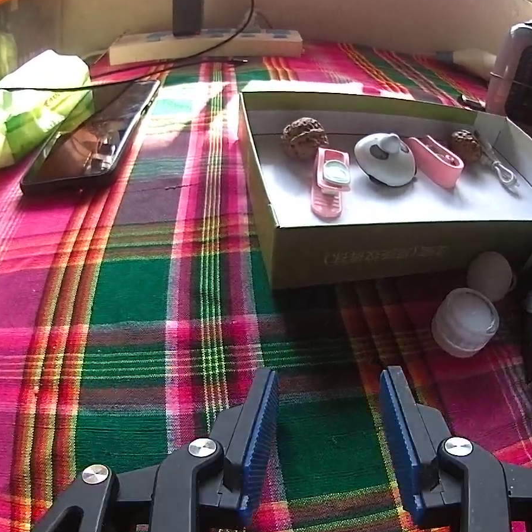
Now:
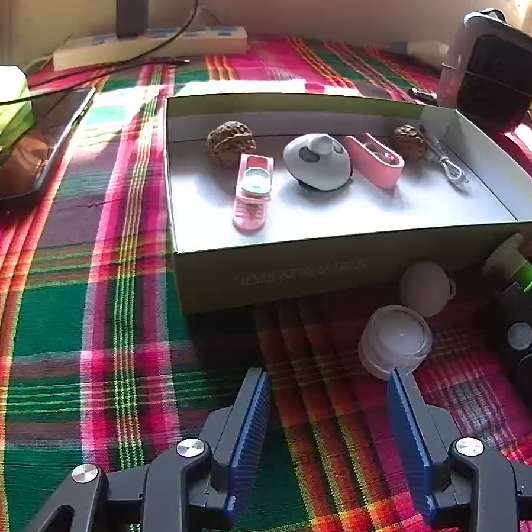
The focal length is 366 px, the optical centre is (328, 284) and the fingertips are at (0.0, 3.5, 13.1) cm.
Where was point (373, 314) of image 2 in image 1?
[448, 295]
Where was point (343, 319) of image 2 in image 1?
[415, 301]
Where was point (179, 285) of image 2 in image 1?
[271, 261]
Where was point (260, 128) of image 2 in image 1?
[329, 126]
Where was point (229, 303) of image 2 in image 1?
[315, 280]
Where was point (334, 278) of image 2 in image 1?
[411, 262]
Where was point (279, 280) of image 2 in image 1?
[364, 261]
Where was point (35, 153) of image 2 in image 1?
[85, 144]
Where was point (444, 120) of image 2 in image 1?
[496, 126]
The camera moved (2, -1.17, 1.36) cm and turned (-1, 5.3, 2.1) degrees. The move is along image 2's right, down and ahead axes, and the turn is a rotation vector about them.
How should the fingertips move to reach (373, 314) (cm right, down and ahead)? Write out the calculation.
Same point in image 1: (448, 295)
Lens distortion: too large to triangulate
Depth by eye ≈ 14.5 cm
Right of the camera = (x - centre x) × depth / focal length = (373 - 328) × 14.5 / 366 = 1.8 cm
Down from the camera = (y - centre y) × depth / focal length = (314 - 284) × 14.5 / 366 = 1.2 cm
From the fingertips = (right, down, depth) - fingertips = (1.8, 1.2, 14.5) - (0.0, 3.5, 13.1) = (1.8, -2.3, 1.4) cm
Between the fingers? no
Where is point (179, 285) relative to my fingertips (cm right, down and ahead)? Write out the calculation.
Same point in image 1: (271, 261)
Lens distortion: too large to triangulate
Depth by eye ≈ 12.8 cm
Right of the camera ≈ -5.5 cm
Down from the camera ≈ 0.0 cm
From the fingertips = (right, down, depth) - fingertips = (-5.5, 0.0, 12.8) - (0.0, 3.5, 13.1) = (-5.5, -3.5, -0.3) cm
Between the fingers? no
